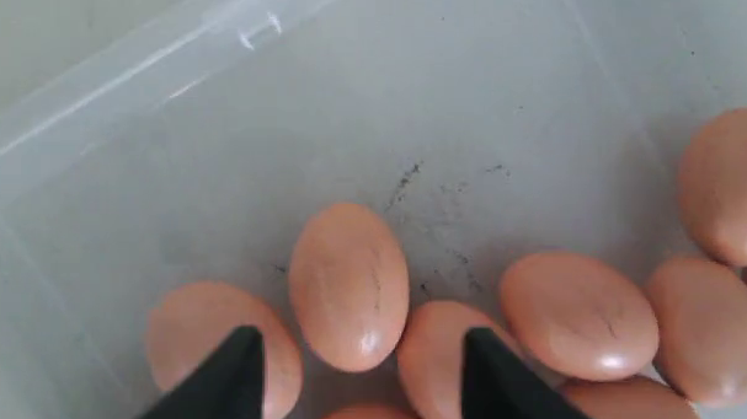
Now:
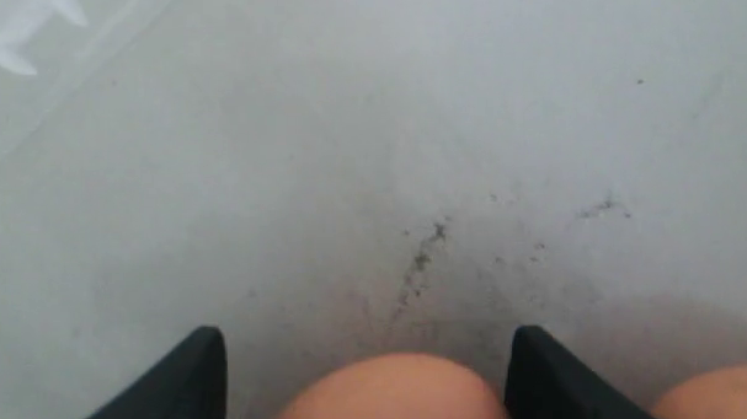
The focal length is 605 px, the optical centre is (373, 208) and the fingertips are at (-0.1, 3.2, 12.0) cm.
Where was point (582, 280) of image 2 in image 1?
[482, 205]
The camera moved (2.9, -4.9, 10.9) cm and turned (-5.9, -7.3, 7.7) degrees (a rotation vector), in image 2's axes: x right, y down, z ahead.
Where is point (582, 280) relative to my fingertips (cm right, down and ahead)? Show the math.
Same point in image 1: (482, 205)
Lens distortion: small
Without the rotation = (482, 205) rotated by (5.9, 7.3, -7.7) degrees = (559, 121)
Disparity in y = 121 - 280 = -159 px
Pixels from centre = 121 - 208 = -87 px
Depth = (focal length * move down - pixels from centre * move ahead) / disparity = (605 * (-4.9) - (-87) * 10.9) / (-159) = (-2964.5 - (-948.3)) / (-159) = -2016.2 / (-159) = 12.7 cm
Right of the camera = (x - centre x) * depth / focal length = (582 - 373) * 12.7 / 605 = 4.4 cm
Down from the camera = (y - centre y) * depth / focal length = (280 - 208) * 12.7 / 605 = 1.5 cm
From the fingertips = (right, down, depth) - fingertips = (4.4, 1.5, 12.7) - (-0.1, 3.2, 12.0) = (4.5, -1.7, 0.7) cm
Between the fingers? maybe
